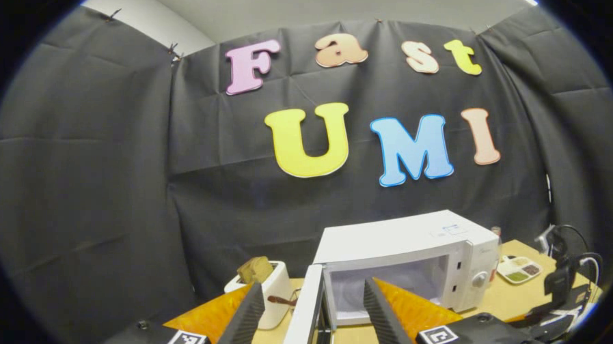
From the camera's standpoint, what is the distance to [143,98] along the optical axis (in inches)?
28.77

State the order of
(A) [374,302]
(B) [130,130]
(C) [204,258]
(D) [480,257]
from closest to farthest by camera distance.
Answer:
(A) [374,302] → (D) [480,257] → (B) [130,130] → (C) [204,258]

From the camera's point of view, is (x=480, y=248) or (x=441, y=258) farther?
(x=441, y=258)

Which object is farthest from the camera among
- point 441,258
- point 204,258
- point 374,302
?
point 204,258

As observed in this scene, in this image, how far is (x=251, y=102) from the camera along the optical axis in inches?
37.48

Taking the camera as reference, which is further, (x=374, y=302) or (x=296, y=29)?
(x=296, y=29)

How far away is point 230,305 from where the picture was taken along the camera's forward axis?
0.330 feet

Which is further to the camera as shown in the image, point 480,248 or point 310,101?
point 310,101

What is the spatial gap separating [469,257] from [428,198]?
534 mm

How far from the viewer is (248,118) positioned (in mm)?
931

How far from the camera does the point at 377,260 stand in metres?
0.40

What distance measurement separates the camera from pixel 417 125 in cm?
88.0

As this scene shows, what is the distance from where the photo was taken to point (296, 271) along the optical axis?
813 mm

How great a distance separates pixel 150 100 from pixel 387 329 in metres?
1.14

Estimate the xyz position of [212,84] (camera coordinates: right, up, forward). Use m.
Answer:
(-0.478, 0.518, 0.965)

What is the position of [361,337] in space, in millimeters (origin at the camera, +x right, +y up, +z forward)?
(140, -483, 395)

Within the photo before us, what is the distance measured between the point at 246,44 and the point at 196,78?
36.3 cm

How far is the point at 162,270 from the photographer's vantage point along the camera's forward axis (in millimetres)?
672

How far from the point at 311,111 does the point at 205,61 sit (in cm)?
73.1

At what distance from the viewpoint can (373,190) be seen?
862 millimetres

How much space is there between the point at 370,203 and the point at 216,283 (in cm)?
82.1

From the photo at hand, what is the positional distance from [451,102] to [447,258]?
0.89m

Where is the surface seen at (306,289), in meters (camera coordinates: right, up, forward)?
(-0.001, -0.234, 0.335)
